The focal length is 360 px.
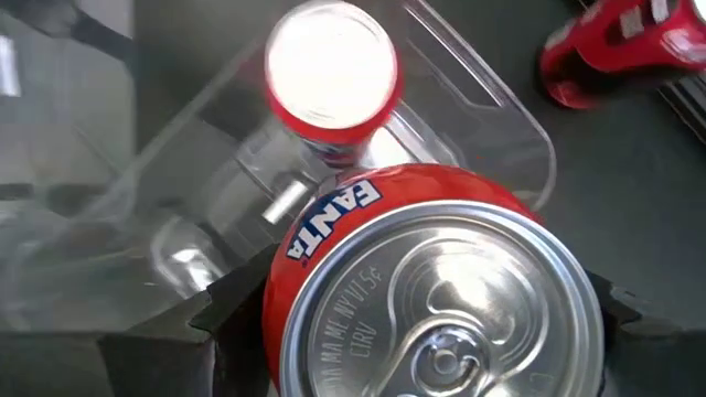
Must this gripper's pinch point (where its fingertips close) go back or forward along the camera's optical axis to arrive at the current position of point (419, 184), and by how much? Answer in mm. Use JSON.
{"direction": "back", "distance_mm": 44}

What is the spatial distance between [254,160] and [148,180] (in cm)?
8.6

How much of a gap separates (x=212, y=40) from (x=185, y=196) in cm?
12.5

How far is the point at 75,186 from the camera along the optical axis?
0.281 metres

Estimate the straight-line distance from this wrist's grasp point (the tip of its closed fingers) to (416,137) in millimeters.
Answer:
191

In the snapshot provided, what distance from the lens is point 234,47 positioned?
0.920 feet

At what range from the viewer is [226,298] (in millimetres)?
70

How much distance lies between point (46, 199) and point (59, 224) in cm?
2.2

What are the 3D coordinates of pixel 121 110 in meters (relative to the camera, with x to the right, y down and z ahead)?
(-0.188, -0.069, 0.281)

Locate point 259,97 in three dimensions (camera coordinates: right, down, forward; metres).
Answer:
(-0.079, -0.080, 0.282)

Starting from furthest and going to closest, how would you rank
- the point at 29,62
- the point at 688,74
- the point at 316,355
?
the point at 29,62
the point at 688,74
the point at 316,355

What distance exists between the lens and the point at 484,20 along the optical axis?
0.282m

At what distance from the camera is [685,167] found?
0.949 feet

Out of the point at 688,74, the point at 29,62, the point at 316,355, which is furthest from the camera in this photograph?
the point at 29,62

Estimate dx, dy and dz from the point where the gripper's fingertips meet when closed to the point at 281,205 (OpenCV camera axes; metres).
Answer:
(-0.071, -0.013, 0.172)

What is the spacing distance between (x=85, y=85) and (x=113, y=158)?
0.062 metres

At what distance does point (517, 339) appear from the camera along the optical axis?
0.188ft

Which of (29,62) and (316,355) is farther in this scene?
(29,62)

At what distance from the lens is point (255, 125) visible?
28.2 centimetres

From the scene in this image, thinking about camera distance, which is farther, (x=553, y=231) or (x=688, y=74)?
(x=553, y=231)

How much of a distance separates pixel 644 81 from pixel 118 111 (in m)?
0.364

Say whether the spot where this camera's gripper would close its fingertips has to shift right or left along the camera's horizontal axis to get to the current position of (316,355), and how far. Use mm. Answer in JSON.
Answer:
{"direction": "left", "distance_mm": 17}

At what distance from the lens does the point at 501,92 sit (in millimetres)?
281

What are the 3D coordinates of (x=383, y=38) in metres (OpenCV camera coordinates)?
(0.010, -0.068, 0.152)

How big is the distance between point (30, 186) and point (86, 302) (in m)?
0.102

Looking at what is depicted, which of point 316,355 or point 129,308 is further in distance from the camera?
point 129,308

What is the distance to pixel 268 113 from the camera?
0.282 m
